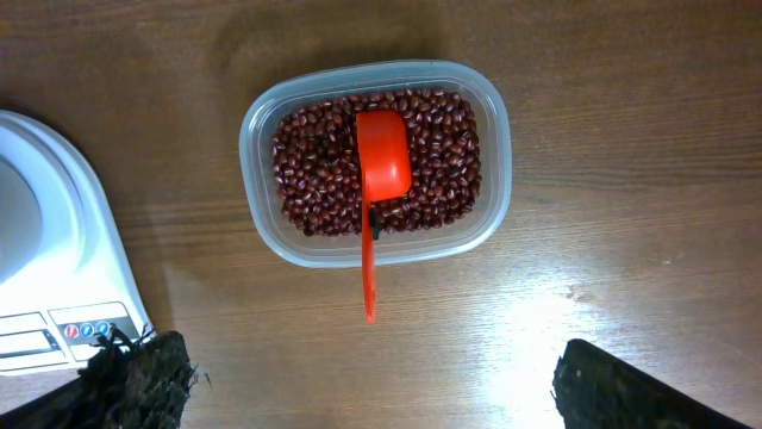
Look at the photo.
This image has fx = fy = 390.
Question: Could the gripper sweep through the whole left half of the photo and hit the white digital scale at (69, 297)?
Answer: yes

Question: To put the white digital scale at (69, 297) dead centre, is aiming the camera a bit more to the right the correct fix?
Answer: no

